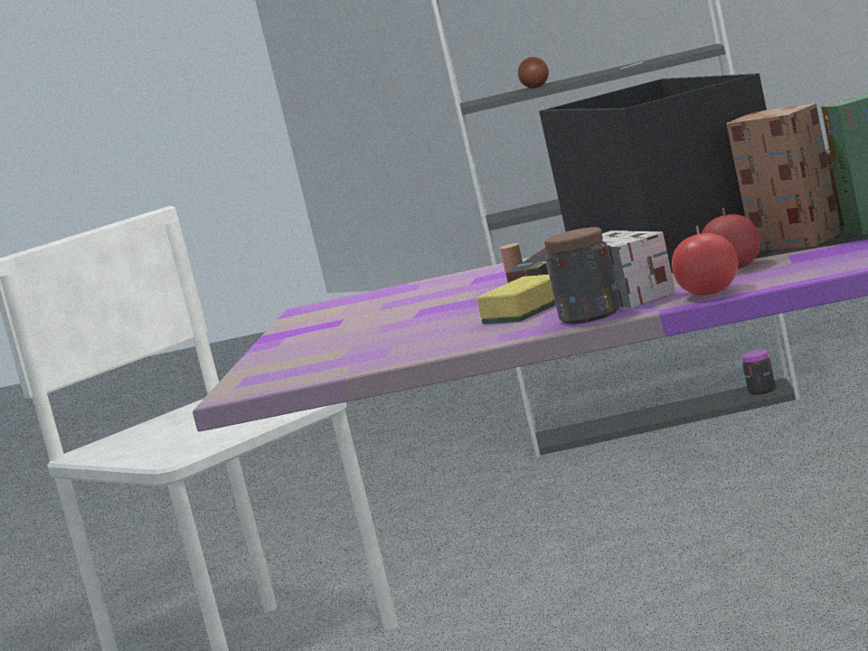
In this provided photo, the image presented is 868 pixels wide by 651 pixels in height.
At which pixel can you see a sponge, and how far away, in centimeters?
(516, 300), 237.5 centimeters

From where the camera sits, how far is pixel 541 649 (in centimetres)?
330.0

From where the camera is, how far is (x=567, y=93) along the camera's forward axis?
21.608 feet

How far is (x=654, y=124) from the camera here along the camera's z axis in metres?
2.452

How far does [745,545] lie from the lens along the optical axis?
3.585 m

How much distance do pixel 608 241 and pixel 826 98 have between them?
12.044 ft

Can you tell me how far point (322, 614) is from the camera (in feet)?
12.366

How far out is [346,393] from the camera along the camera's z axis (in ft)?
7.498

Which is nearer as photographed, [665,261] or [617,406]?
[665,261]

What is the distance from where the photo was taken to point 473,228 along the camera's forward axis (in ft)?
23.394

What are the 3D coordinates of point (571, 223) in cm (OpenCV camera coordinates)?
(19.8, -14.6, 271.9)

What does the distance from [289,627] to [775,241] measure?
164.1 cm

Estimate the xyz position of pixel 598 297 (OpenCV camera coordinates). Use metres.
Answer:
(0.197, -0.033, 2.266)

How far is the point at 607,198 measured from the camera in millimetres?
2570

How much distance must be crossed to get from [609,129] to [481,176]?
4.530 m

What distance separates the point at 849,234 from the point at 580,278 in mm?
404

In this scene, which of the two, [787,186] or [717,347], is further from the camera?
[717,347]

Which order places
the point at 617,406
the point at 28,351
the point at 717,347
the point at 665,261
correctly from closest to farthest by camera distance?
the point at 665,261
the point at 28,351
the point at 617,406
the point at 717,347
